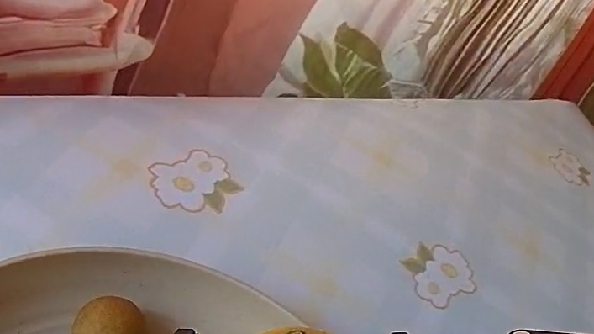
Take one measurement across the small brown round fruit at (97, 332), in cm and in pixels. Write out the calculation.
Actual size ≈ 2.7 cm
Opposite edges: (70, 332), (147, 332)
Size in pixels = 147 - 70 = 77 px
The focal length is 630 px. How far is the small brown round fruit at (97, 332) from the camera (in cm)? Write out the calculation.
Distance from the camera = focal length · actual size / size in pixels = 630 · 2.7 / 77 = 22.1 cm
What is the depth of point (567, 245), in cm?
38.4
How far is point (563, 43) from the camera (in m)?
0.545
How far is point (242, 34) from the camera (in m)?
0.438
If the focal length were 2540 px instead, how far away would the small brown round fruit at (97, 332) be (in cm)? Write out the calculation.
Distance from the camera = focal length · actual size / size in pixels = 2540 · 2.7 / 77 = 89.1 cm
